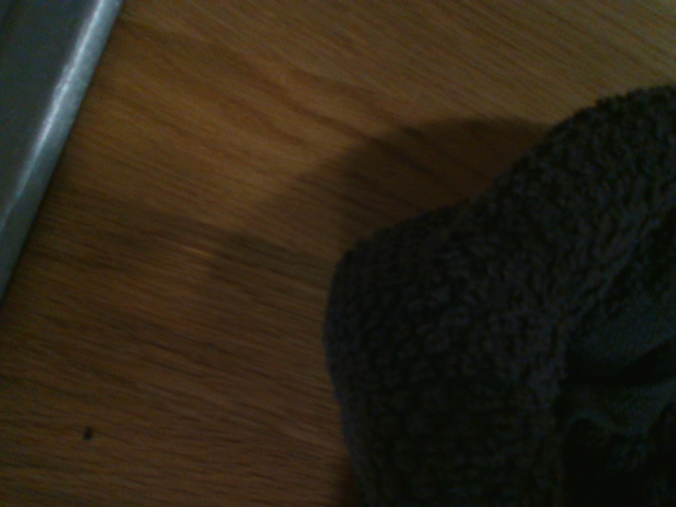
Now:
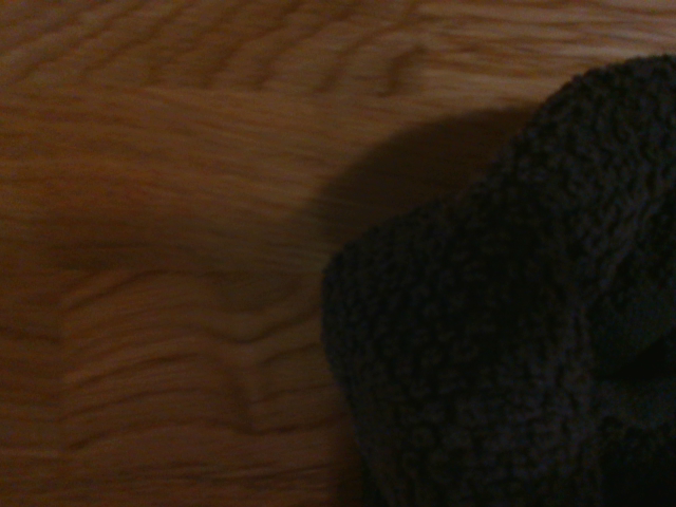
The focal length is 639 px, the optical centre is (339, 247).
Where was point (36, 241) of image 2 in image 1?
out of view
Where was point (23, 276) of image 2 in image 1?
out of view
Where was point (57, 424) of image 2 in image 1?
out of view
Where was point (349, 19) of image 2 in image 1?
out of view
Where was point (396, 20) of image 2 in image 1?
out of view
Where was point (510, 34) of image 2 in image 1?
out of view
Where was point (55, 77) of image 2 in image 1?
out of view
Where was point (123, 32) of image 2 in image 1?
out of view
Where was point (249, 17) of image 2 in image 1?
out of view
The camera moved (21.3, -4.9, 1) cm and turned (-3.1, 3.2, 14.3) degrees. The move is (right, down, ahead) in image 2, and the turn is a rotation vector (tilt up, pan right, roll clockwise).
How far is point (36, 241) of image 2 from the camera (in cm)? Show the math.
Same point in image 1: out of view, so can't triangulate
Depth ≈ 16.1 cm
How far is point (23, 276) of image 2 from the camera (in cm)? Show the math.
Same point in image 1: out of view, so can't triangulate
Depth ≈ 16.0 cm
